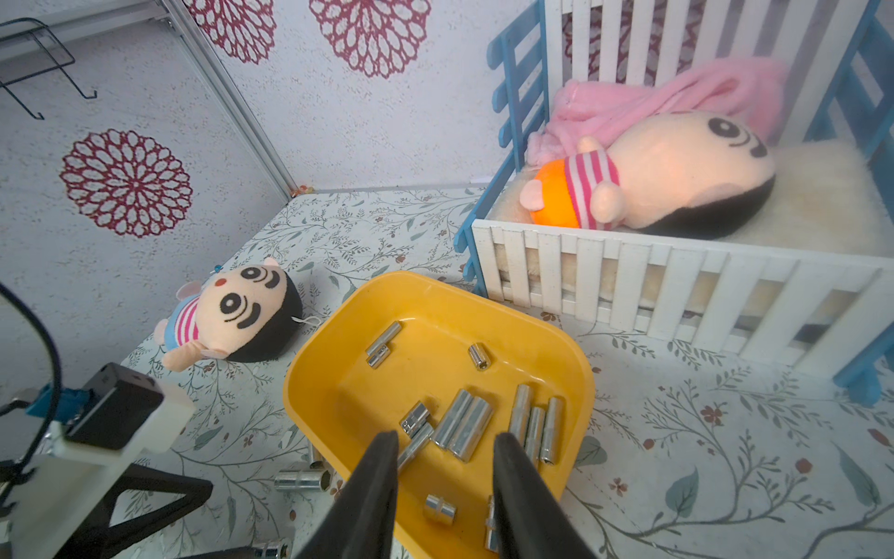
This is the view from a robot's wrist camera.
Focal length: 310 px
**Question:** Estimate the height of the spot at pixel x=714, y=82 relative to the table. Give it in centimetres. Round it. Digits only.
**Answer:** 14

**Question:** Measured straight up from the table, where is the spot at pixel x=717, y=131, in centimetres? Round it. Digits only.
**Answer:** 14

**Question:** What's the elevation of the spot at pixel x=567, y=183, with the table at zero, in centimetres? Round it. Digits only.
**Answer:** 12

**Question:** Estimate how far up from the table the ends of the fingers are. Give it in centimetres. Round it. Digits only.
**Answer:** 18

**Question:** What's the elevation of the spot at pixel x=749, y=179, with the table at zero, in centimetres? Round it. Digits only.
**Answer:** 12

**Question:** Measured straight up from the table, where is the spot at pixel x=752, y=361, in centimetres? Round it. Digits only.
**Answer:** 0

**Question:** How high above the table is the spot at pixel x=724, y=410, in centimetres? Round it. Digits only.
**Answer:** 0

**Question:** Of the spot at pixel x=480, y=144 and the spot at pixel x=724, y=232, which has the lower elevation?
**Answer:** spot at pixel x=480, y=144

